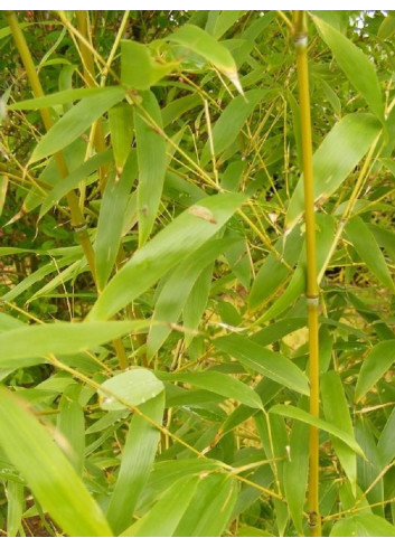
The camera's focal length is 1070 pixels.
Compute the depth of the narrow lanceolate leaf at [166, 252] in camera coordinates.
Approx. 0.884 m
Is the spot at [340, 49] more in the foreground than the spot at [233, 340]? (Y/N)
Y
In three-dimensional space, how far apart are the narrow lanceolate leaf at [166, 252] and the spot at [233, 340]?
Approx. 0.221 m
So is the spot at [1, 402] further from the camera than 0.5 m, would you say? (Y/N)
Y
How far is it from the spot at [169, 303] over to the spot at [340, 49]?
Approx. 0.290 m
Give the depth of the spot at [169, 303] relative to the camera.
Approx. 1.023 m
